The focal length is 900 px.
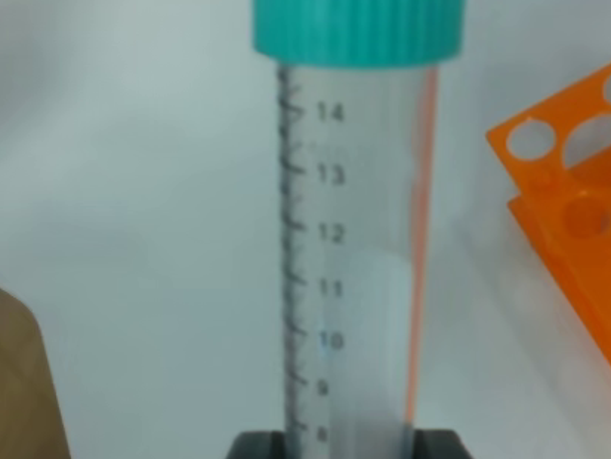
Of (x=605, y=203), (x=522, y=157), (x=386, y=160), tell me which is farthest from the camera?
(x=522, y=157)

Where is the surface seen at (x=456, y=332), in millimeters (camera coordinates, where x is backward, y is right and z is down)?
(-357, 60, 41)

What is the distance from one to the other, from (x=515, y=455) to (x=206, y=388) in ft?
0.438

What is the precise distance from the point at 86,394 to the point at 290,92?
1.120ft

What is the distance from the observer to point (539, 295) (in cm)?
35.2

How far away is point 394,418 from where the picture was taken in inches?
3.95

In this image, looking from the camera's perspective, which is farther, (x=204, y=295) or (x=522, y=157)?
(x=204, y=295)

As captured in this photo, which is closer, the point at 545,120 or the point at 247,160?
the point at 545,120

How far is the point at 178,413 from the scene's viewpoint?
1.262ft

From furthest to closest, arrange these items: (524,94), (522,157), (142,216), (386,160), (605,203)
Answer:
(142,216) > (524,94) > (522,157) > (605,203) > (386,160)

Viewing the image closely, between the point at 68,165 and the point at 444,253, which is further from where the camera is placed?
the point at 68,165

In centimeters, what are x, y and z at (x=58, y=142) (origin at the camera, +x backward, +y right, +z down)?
(-48.2, -13.0, -4.5)

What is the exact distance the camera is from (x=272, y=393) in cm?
37.3

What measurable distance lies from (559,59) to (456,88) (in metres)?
0.046

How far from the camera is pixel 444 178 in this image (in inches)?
15.40

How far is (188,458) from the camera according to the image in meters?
0.373

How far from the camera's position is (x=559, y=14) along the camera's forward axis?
0.409 metres

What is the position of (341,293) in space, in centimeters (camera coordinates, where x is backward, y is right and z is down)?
(-9.4, 0.4, 0.7)

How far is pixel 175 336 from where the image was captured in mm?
402

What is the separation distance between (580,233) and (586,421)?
0.072 meters

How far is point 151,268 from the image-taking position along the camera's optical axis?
1.389 feet

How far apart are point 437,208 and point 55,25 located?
10.35 inches
